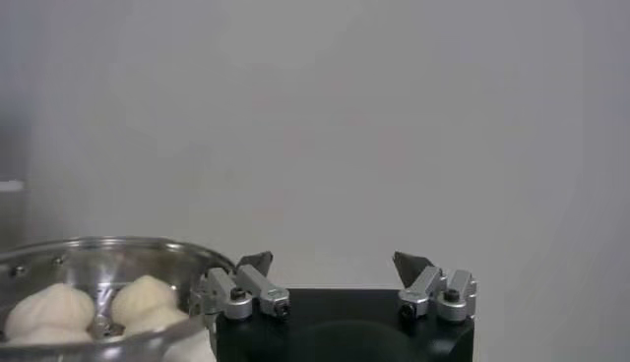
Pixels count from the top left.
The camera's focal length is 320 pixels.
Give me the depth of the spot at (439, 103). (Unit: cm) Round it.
Roughly 49 cm.
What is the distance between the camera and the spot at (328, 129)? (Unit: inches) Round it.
I'd estimate 23 in.
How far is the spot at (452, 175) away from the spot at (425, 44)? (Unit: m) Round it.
Close to 0.21 m.
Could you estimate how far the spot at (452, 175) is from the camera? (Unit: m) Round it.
0.48 m or so.
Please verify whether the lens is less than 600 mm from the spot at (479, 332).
Yes
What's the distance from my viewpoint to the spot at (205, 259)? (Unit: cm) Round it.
48 cm or so.
